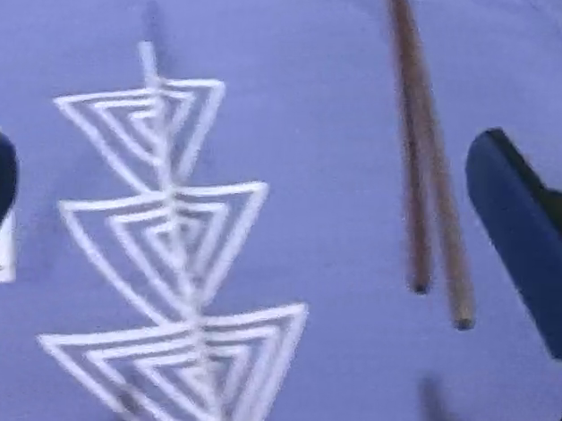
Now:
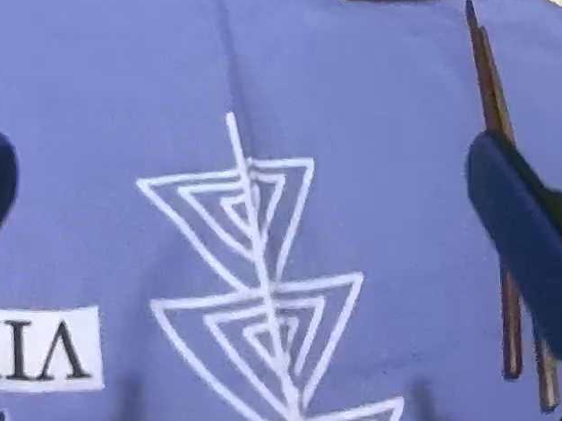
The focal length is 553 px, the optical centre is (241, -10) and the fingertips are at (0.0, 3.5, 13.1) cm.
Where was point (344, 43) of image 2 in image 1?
out of view
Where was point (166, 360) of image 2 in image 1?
[72, 258]
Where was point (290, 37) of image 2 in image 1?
out of view
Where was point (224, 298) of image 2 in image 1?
[128, 201]
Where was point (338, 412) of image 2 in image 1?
[238, 314]
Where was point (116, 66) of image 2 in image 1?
[45, 7]
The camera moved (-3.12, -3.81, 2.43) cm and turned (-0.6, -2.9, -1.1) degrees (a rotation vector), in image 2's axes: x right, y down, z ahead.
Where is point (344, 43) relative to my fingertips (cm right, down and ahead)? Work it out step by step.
In image 1: out of view, so can't triangulate
Depth by eye ≈ 32.6 cm
Right of the camera = (x − centre x) × depth ÷ focal length = (344 − 241) × 32.6 ÷ 553 = 6.1 cm
Down from the camera = (y − centre y) × depth ÷ focal length = (43 − (-10)) × 32.6 ÷ 553 = 3.1 cm
Offset = (right, down, depth) − fingertips = (6.1, 3.1, 32.6) − (0.0, 3.5, 13.1) = (6.1, -0.4, 19.5) cm
Between the fingers? no
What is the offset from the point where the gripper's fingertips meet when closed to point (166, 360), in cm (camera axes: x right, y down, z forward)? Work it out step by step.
In image 1: (72, 258)
Lens distortion: too large to triangulate
Depth by eye ≈ 17.5 cm
Right of the camera ≈ -2.9 cm
Down from the camera ≈ 14.2 cm
Offset = (right, down, depth) − fingertips = (-2.9, 14.2, 17.5) − (0.0, 3.5, 13.1) = (-2.9, 10.7, 4.4) cm
Between the fingers? no
